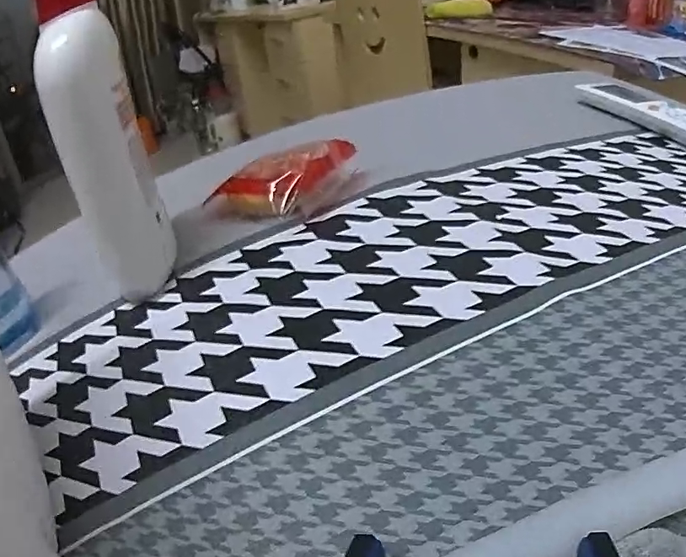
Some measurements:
Depth check: which is nearer the camera, the pump bottle at <96, 137> or the red snack packet at <281, 175>?
The pump bottle

Is it the spot at <649, 358> or the spot at <576, 555> that's closer to the camera?
The spot at <576, 555>

I'd like the distance from the camera to the spot at <324, 165>. Answer in meters.
0.279 m

How far is the red snack packet at <281, 175> away from the pump bottle at <96, 137>? Answer in meters.
0.106 m

Find the distance between the spot at <531, 141> and the camera. Answer in meters.
0.328 m

Who's closer to the camera, the spot at <74, 310> or the spot at <576, 370>?
The spot at <576, 370>

From this vantage point, how far off is the spot at <125, 511>? Answer in meters.
0.151 m

